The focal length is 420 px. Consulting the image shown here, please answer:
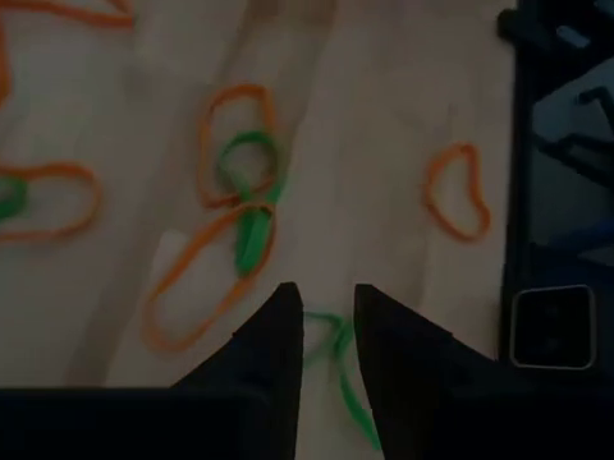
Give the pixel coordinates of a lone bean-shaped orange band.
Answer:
(456, 192)

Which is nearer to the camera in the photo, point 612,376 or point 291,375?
point 291,375

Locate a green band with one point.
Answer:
(338, 364)

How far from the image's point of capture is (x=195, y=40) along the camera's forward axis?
21.7 centimetres

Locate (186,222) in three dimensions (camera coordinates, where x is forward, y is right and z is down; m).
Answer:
(0.187, -0.055, -0.003)

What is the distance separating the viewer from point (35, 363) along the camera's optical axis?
149 mm

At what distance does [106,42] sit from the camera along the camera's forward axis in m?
0.20

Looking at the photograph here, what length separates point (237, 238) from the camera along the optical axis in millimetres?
195

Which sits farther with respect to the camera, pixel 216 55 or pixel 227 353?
pixel 216 55

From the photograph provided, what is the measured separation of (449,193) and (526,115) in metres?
0.11

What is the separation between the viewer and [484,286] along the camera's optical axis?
0.25 metres

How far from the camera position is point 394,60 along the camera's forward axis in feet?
0.90

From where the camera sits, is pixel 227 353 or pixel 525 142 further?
pixel 525 142

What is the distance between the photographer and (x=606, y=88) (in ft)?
6.14

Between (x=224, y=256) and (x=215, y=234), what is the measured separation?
0.01m

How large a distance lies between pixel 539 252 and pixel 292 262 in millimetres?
169

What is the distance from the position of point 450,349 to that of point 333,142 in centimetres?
17.7

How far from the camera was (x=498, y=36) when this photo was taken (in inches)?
12.92

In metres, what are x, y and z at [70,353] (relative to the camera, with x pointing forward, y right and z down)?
(0.154, -0.091, 0.047)
